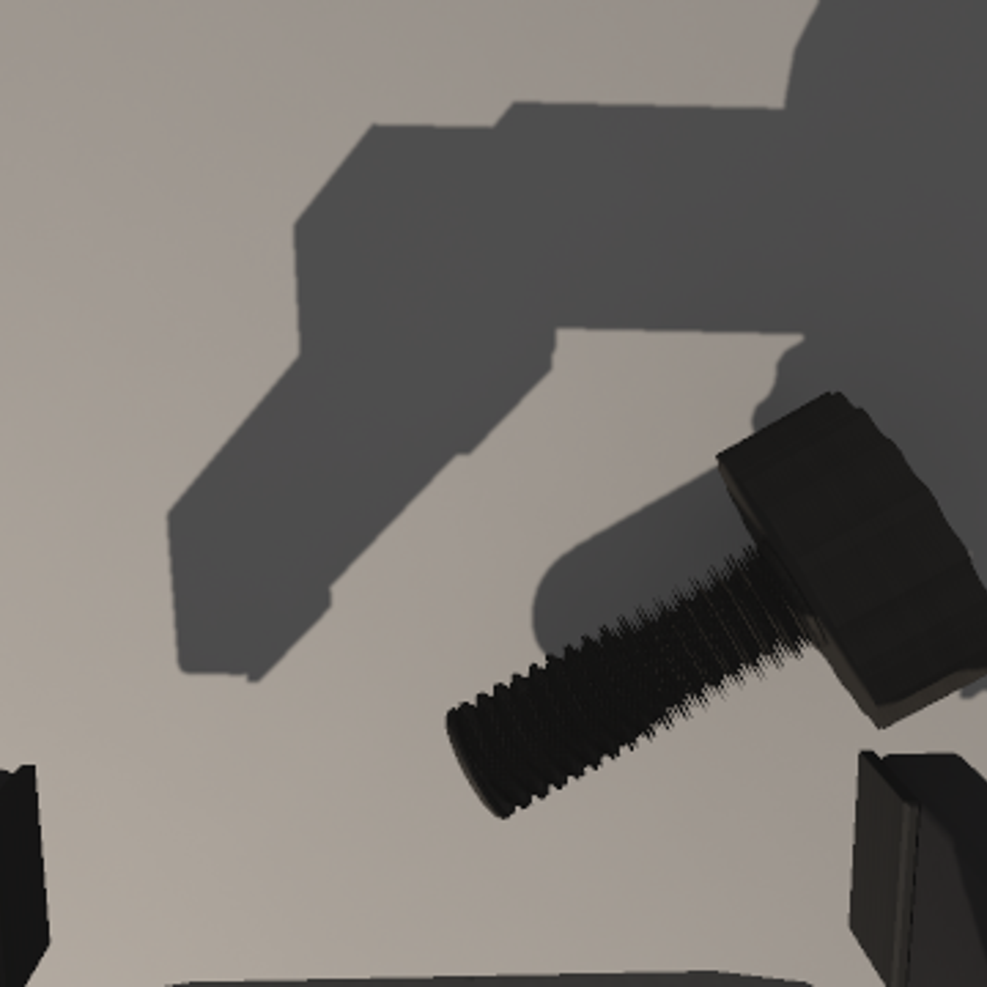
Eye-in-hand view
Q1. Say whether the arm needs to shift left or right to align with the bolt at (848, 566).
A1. right

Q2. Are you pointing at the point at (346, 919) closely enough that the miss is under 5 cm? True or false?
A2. true

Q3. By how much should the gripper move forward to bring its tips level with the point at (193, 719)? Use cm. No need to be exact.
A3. 3 cm

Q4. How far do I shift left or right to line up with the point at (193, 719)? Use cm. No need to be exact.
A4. left by 4 cm

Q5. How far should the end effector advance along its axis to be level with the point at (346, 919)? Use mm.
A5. 29 mm

